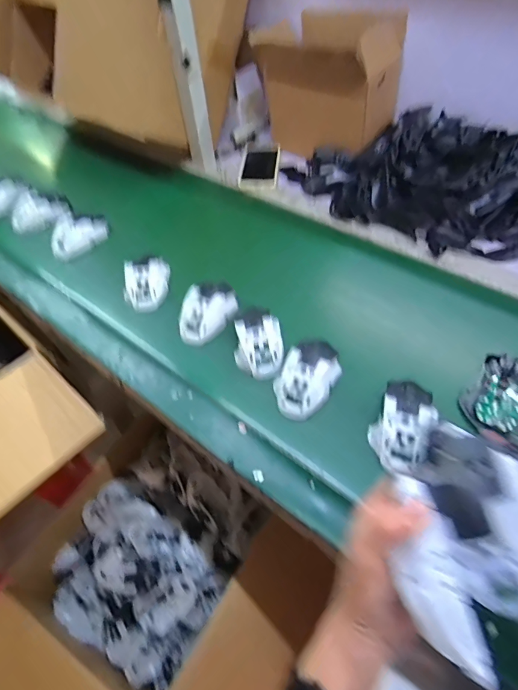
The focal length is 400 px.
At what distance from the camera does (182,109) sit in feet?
2.625

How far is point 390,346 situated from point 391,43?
0.537m

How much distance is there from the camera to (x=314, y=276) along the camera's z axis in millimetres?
706

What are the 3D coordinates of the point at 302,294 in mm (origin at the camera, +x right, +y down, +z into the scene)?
(79, -93, 725)

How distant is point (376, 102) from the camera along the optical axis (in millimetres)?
742

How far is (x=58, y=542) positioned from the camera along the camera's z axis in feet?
2.683

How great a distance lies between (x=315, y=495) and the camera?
0.413 metres

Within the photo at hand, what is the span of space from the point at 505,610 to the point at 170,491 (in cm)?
65.6

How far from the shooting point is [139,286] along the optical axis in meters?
0.623

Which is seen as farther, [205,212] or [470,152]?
[205,212]

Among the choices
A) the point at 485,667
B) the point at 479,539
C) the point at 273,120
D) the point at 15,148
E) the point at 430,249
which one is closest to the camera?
the point at 485,667

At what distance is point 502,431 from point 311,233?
43.5cm

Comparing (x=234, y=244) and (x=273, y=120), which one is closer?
(x=234, y=244)

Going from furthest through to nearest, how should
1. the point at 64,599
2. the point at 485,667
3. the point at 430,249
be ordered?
the point at 64,599, the point at 430,249, the point at 485,667

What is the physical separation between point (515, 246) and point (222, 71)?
2.247ft

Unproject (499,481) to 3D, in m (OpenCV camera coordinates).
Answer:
(0.151, 0.086, 0.250)

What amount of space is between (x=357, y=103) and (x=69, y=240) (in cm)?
58.7

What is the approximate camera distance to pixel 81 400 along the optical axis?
0.647 meters

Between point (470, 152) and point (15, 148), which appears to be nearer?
point (470, 152)

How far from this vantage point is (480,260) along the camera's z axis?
632 millimetres

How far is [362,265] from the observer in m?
0.656

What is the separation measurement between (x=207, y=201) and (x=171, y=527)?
665 mm

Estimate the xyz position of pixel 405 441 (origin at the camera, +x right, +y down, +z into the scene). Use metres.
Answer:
(0.163, 0.107, 0.441)
